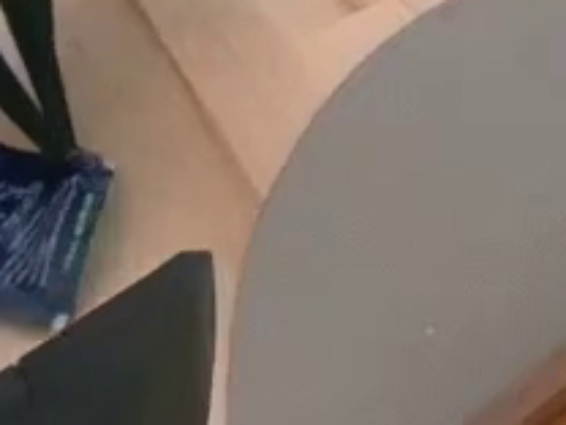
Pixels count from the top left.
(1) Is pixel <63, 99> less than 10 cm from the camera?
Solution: no
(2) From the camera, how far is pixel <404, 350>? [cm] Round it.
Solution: 27 cm
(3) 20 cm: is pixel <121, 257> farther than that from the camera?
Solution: yes
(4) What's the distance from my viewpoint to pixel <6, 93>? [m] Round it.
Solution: 0.30 m
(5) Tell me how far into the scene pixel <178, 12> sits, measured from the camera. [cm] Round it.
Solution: 37 cm
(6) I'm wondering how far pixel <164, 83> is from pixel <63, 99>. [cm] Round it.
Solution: 5 cm
